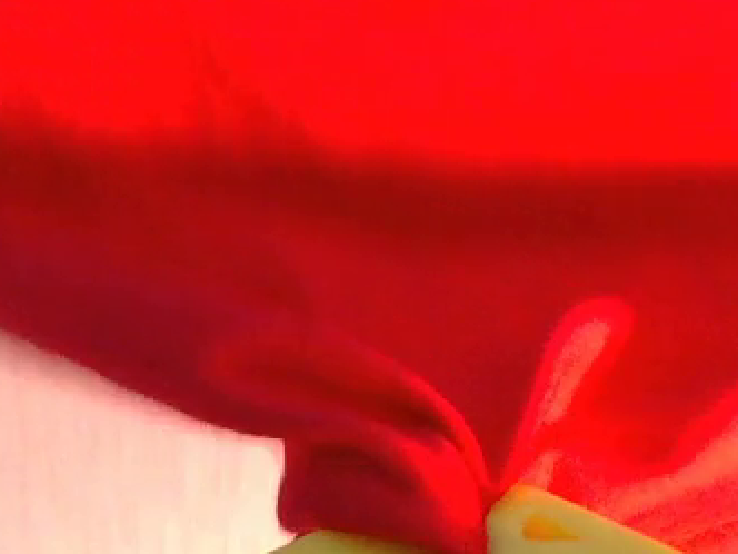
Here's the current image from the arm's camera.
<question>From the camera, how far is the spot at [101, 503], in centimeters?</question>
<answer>About 40.4 centimeters</answer>
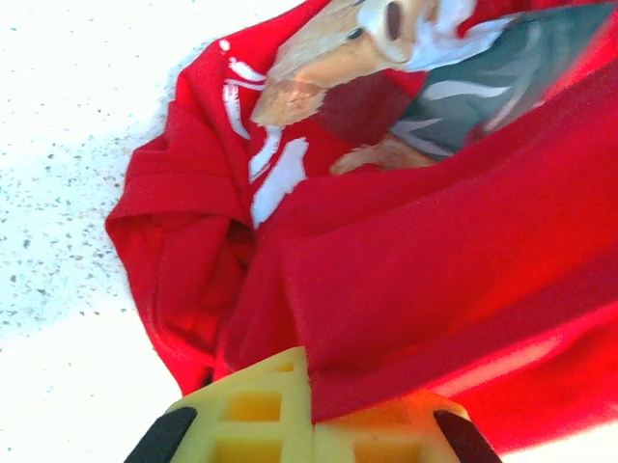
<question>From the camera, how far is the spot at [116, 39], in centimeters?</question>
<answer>About 22.2 centimeters</answer>
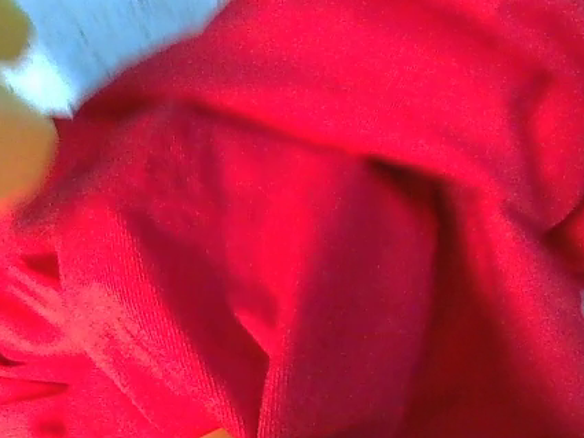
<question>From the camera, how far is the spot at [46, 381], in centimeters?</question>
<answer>About 14.3 centimeters</answer>
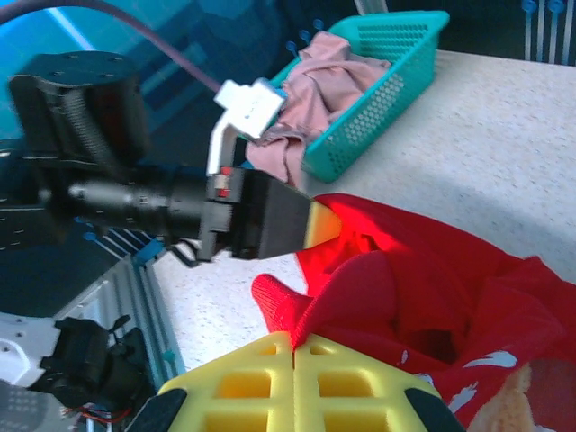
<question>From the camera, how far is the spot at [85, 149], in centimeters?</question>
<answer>About 21.4 centimeters</answer>
